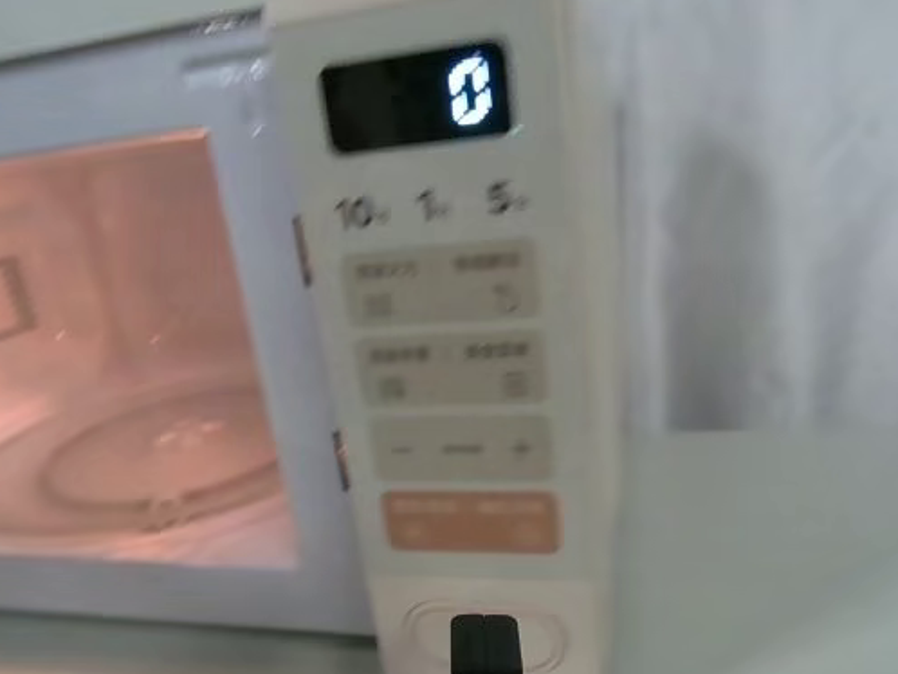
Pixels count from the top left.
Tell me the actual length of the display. It measures roughly 5.0 cm.
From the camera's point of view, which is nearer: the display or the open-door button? The display is nearer the lens.
